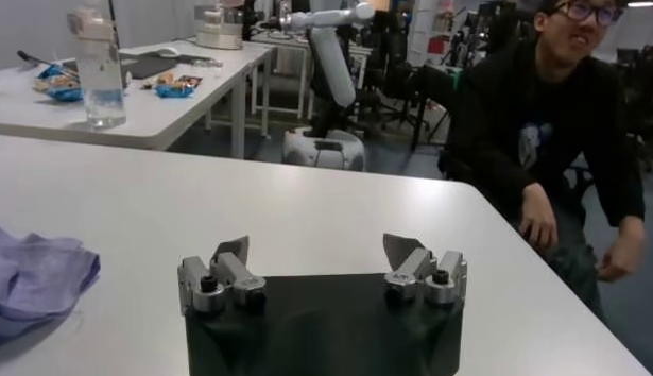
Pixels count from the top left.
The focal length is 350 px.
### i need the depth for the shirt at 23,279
The shirt at 23,279 sits about 304 mm away.

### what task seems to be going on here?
maybe handling or folding a cloth

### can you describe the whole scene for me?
a robot gripper reaches over a white table with a crumpled light purple cloth on its left side. behind it there's another white table with a clear bottle and some snack packets, plus a white robot arm on a base. a person in glasses and dark clothes is sitting on the right.

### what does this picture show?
it shows a gripper's view over a white table with a crumpled purple cloth, in a lab-like room with a seated person and a robot in the background.

